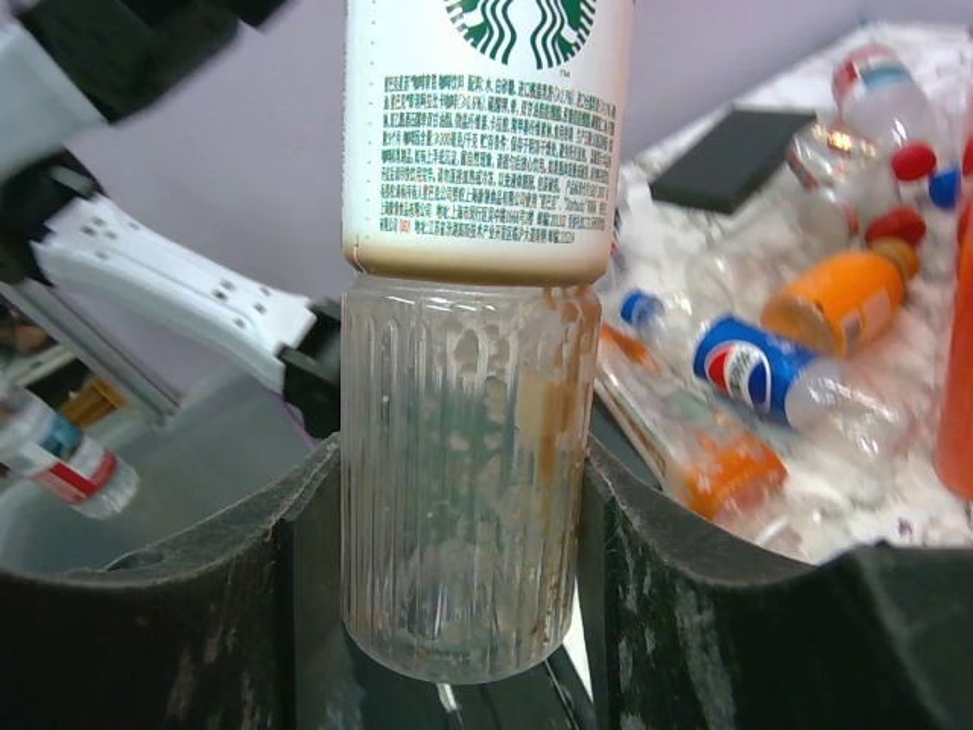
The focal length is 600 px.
(1) If someone blew on the blue-labelled bottle located at (x=815, y=394) from the side facing the middle of the photo, which way would it drift in the image, left or right?
Solution: Right.
(2) Would the blue-labelled bottle located at (x=815, y=394) be in the half of this photo touching the neighbouring image if the neighbour went on the right?
Solution: Yes.
